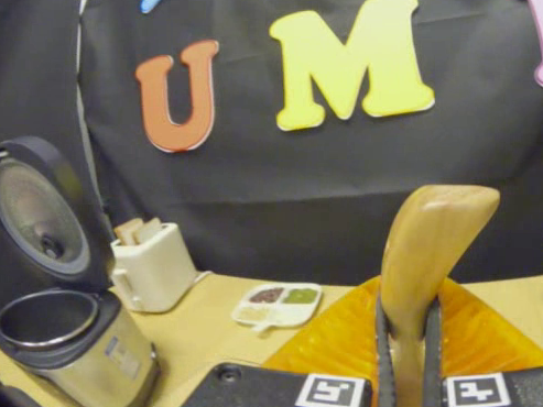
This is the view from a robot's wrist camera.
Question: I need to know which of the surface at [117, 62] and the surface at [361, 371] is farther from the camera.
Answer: the surface at [117, 62]

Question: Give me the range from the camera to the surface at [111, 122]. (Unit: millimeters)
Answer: 1025 mm

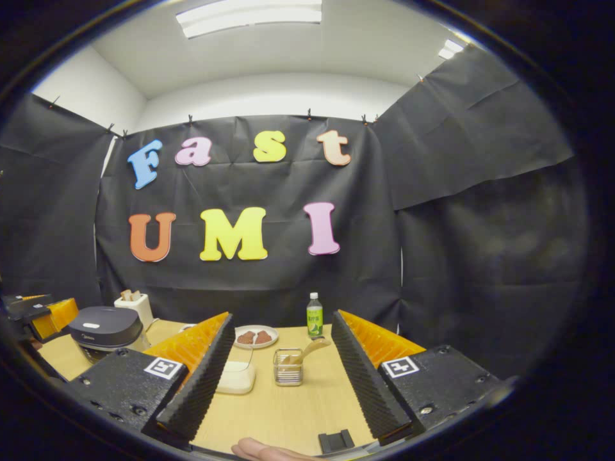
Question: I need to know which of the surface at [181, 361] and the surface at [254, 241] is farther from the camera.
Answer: the surface at [254, 241]

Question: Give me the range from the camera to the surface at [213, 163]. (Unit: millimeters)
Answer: 1029 mm

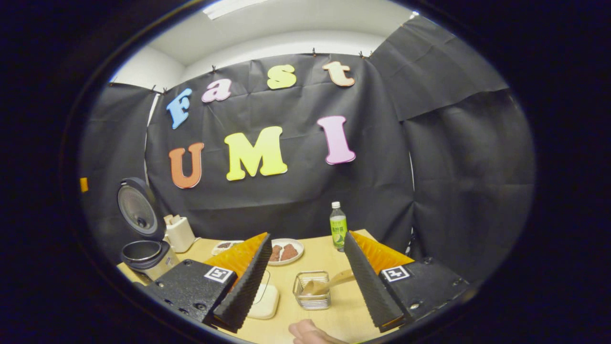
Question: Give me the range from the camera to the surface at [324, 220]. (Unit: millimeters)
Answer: 794 mm

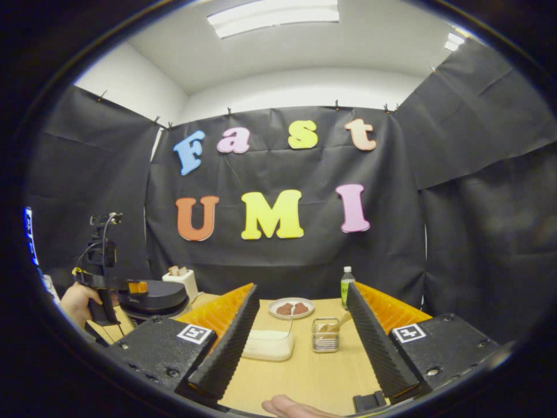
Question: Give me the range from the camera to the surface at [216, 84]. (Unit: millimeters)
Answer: 1720 mm

